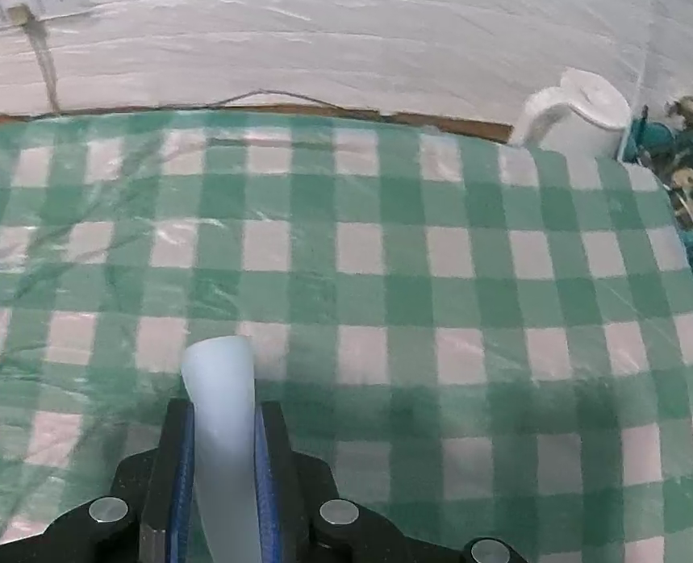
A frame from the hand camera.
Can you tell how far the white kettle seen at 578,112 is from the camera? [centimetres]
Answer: 60.3
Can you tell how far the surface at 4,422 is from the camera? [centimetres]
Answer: 22.7
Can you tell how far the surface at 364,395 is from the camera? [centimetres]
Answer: 27.3
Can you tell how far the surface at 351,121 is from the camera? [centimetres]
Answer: 33.8
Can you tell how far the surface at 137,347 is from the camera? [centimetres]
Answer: 26.8
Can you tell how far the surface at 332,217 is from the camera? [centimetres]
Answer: 32.1
